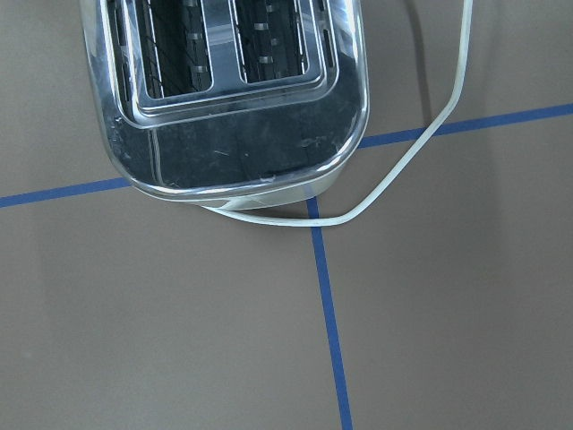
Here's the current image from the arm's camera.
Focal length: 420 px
Prompt: Is the point at <203, 197> nearer the camera than the point at <141, 299>, or is it the reverse? Reply in plain English.
Response: The point at <203, 197> is nearer.

Prompt: Camera distance of the point at <119, 189> in inches? Reply in plain English.
Response: The camera is 16.6 in from the point at <119, 189>.

Prompt: Please report the distance between the lens and the point at <482, 126>. Give it in inches. Reply in plain English.
Response: The camera is 15.8 in from the point at <482, 126>.

Prompt: the depth at the point at <73, 406> in inches? Reply in plain English.
Response: That's 16.5 in.

